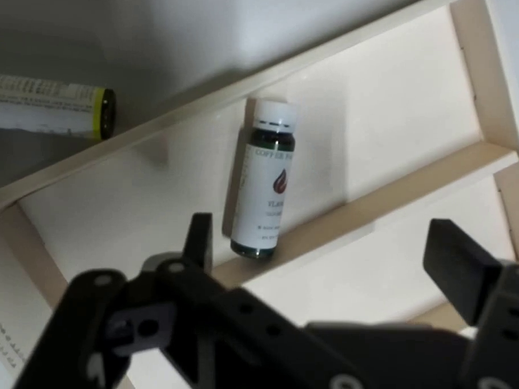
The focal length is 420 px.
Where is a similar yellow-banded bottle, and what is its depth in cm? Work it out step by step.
Pixel: (32, 104)
Opposite edges: (11, 129), (18, 76)
Apparent span = sqrt((18 - 11)**2 + (129 - 76)**2) = 53 px
Actual span ~ 2.3 cm
Depth = focal length * actual span / apparent span = 420 * 2.3 / 53 = 18.2 cm
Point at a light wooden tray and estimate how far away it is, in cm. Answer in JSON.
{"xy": [406, 83], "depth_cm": 21.8}
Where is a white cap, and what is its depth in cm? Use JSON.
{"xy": [275, 116], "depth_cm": 20.4}
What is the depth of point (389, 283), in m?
0.241
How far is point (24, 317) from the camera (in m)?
0.193
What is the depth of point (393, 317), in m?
0.247
